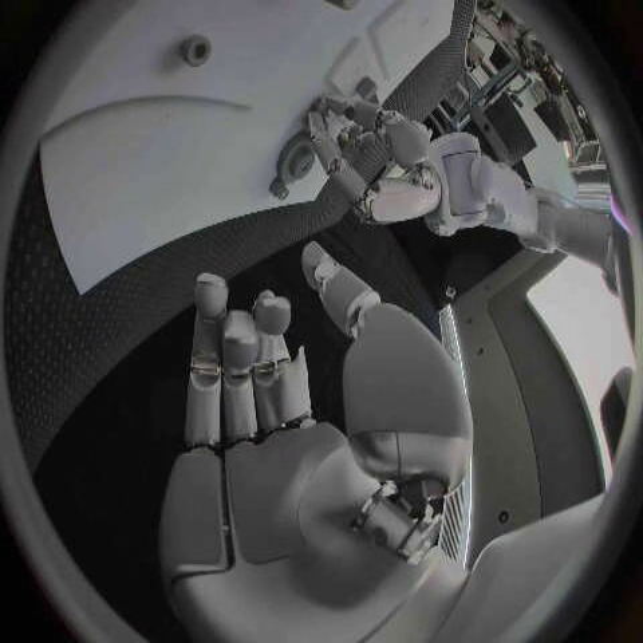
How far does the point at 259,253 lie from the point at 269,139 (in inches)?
8.78

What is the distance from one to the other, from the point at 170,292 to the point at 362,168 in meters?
0.49

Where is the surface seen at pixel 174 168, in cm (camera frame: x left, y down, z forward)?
(10.2, -8.9, 8.7)

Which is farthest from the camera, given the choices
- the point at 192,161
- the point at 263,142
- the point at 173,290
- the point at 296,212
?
the point at 296,212

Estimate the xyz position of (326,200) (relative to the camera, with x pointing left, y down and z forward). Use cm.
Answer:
(-2.5, -24.7, 41.9)

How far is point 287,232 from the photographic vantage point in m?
0.39

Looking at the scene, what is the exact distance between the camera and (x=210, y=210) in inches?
6.02

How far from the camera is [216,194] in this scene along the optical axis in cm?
14.3

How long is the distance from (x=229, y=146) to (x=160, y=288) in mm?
148

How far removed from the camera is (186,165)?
0.311ft

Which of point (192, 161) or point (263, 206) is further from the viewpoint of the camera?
point (263, 206)

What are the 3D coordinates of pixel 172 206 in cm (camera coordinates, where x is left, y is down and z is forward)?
(11.9, -7.6, 10.9)

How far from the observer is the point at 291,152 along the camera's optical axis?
164 mm

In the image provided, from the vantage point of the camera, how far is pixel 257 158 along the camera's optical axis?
0.493 ft

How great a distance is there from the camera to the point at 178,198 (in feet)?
0.36

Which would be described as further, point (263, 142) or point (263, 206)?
point (263, 206)

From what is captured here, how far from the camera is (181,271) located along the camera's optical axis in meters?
0.18

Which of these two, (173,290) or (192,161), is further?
(173,290)

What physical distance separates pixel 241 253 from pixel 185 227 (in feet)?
0.49

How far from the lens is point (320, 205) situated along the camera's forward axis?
419 mm

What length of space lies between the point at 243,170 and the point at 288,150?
5.4 cm

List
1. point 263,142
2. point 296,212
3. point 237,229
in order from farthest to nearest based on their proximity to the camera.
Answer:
point 296,212
point 237,229
point 263,142

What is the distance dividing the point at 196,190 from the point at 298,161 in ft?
0.38
